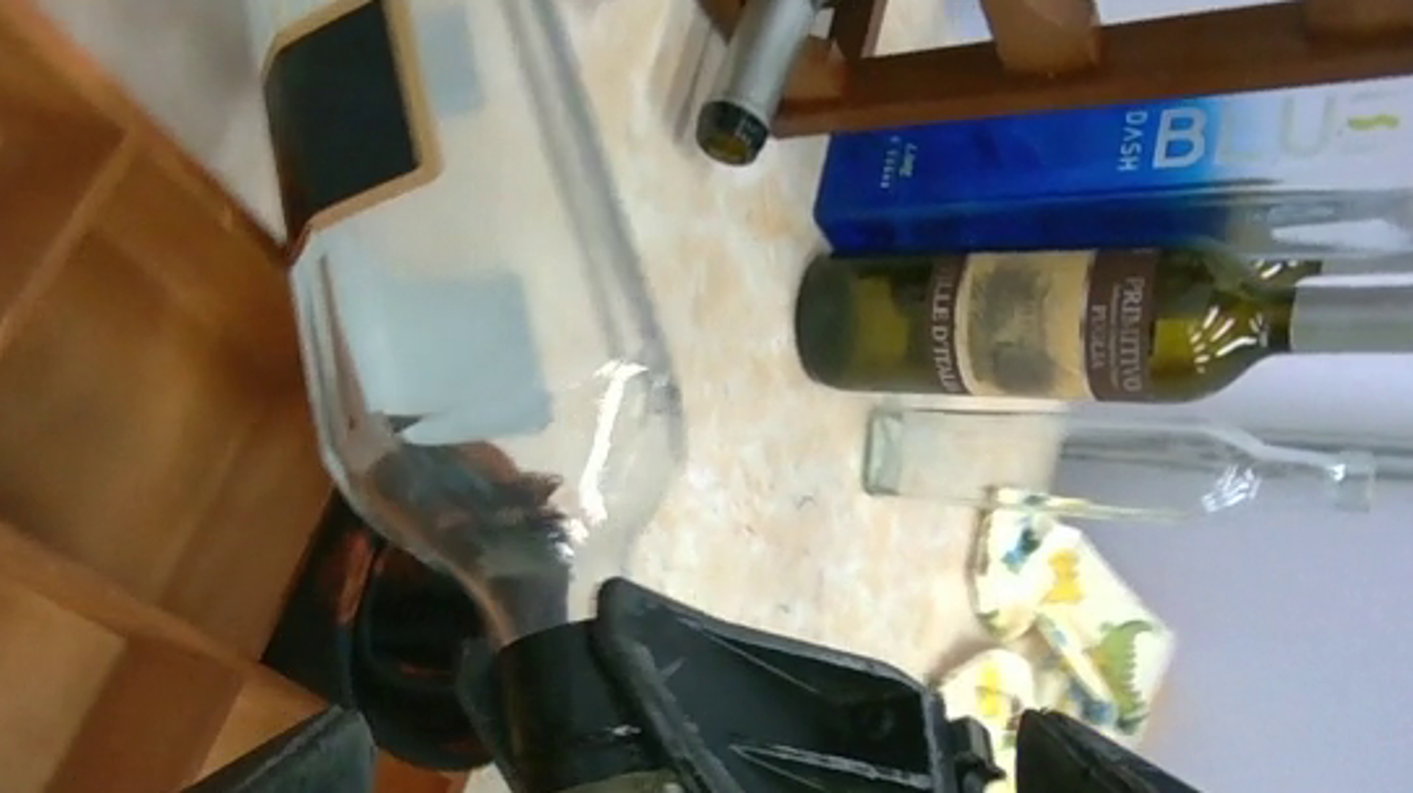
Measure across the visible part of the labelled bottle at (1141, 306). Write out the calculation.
Actual size ≈ 6.5 cm
Edge pixels: (1141, 251), (1141, 400)
Size in the image = 400 - 251 = 149 px
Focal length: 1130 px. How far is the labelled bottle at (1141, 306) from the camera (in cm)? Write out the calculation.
Depth = focal length × actual size / size in the image = 1130 × 6.5 / 149 = 49.3 cm
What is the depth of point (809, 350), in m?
0.58
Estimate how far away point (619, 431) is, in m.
0.21
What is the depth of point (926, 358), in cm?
55.0
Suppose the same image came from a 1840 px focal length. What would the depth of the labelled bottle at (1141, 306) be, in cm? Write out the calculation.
Depth = focal length × actual size / size in the image = 1840 × 6.5 / 149 = 80.3 cm
